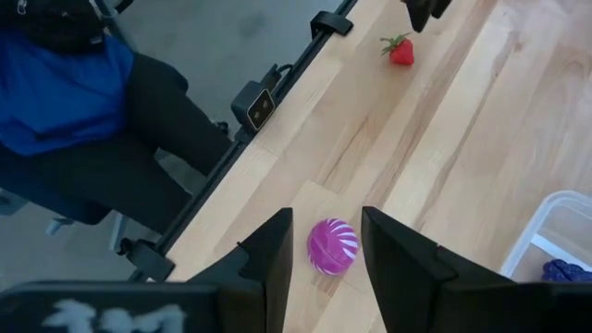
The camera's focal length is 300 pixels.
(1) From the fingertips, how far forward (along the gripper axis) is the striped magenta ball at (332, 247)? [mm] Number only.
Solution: 146
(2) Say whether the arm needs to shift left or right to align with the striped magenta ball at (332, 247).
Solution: right
